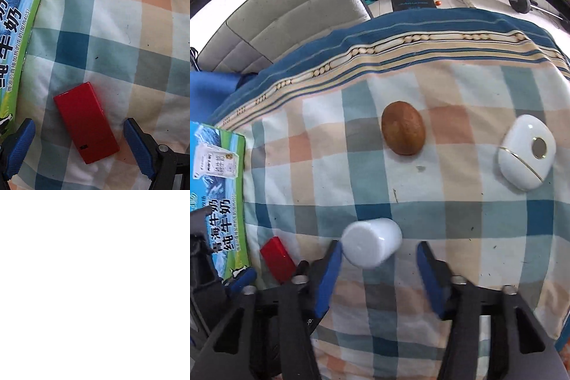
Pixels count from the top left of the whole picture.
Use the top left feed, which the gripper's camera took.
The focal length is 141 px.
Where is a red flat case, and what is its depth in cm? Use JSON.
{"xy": [86, 123], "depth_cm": 11.0}
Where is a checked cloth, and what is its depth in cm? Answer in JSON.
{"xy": [123, 29], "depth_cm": 10.8}
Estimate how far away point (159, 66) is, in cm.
10.2
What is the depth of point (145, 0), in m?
0.100
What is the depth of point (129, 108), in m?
0.110
